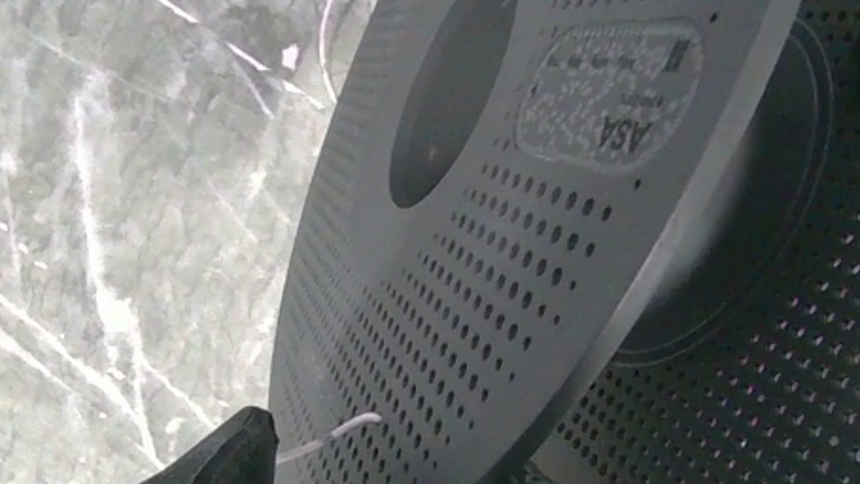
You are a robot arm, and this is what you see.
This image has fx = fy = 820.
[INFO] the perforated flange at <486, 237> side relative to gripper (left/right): Right.
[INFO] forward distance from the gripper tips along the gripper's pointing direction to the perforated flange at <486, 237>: 0.5 inches.
